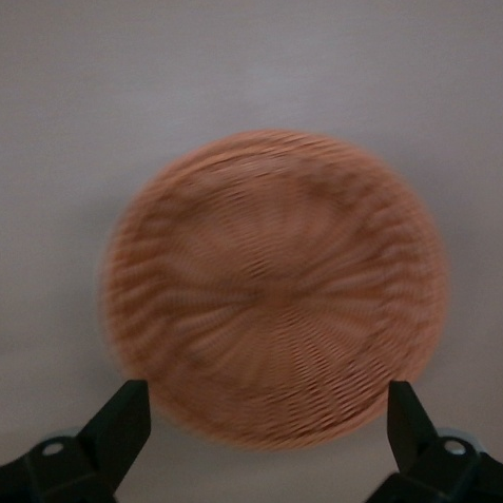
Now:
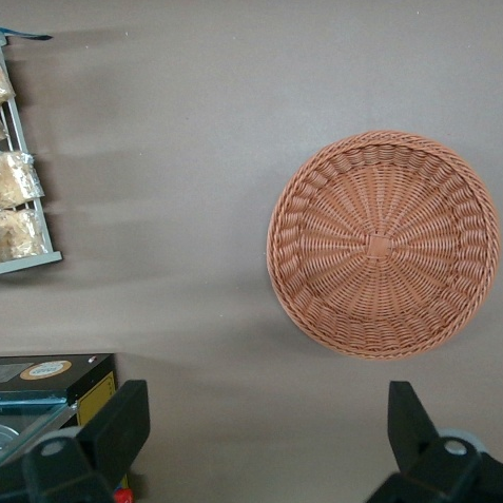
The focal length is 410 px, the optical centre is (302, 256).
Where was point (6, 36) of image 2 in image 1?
out of view
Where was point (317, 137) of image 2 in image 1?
[168, 139]
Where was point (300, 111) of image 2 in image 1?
[133, 99]
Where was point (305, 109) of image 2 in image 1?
[141, 95]
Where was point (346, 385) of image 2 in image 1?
[258, 466]
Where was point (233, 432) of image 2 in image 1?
out of view
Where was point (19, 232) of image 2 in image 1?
out of view
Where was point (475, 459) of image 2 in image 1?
on the gripper
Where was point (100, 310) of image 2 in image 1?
out of view
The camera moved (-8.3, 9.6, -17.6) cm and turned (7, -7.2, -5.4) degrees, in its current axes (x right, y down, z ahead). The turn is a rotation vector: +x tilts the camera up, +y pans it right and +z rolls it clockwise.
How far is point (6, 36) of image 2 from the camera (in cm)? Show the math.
In image 1: out of view, so can't triangulate
Depth ≈ 55.3 cm
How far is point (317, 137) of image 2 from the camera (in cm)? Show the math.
In image 1: (168, 139)
Lens distortion: small
Corrected for the turn = (168, 139) rotated by (-7, 7.2, 5.4) degrees = (234, 185)
Disparity in x = 234 − 317 = -83 px
Pixels from centre = 234 − 302 = -68 px
Depth = (focal length × move right − pixels from centre × move ahead) ÷ disparity = (410 × (-8.3) − (-68) × (-17.6)) ÷ (-83) = (-3403 − 1196.8) ÷ (-83) = -4599.8 ÷ (-83) = 55.4 cm
